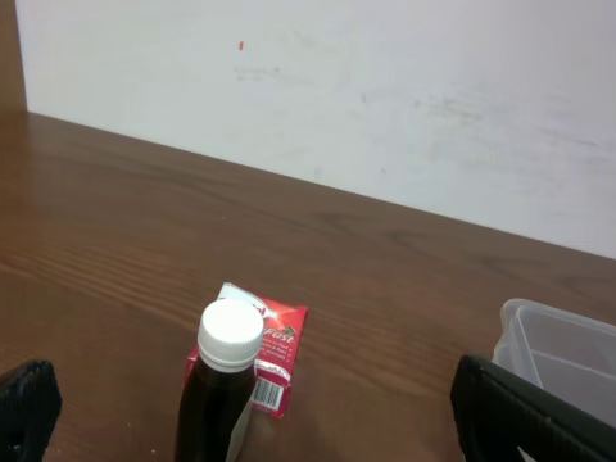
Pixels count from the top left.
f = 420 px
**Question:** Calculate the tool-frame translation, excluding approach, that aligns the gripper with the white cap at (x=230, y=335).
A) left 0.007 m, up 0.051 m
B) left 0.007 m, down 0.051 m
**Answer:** B

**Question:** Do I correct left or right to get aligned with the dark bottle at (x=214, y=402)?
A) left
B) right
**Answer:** A

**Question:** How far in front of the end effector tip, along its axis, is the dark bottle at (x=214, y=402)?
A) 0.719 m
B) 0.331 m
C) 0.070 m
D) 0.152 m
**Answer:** C

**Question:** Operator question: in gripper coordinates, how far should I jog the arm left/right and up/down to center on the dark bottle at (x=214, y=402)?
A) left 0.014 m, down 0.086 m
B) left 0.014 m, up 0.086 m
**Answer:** A

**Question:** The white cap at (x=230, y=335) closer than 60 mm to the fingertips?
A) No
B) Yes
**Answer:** A

